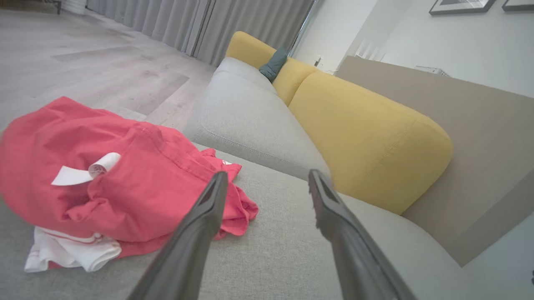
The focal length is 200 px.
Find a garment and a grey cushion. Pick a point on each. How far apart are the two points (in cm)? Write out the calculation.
Garment: pixel (130, 205), depth ≈ 19.1 cm
Grey cushion: pixel (243, 123), depth ≈ 71.7 cm
Difference across the image ≈ 17.7 cm
Depth difference = 71.7 - 19.1 = 52.6 cm
Straight-line distance = √(difference across the image² + depth difference²) = √(17.7² + 52.6²) = 55.5 cm
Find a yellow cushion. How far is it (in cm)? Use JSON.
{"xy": [384, 147], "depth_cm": 68.8}
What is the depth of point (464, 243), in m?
0.686
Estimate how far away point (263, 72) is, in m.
2.340
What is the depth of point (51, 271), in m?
0.163
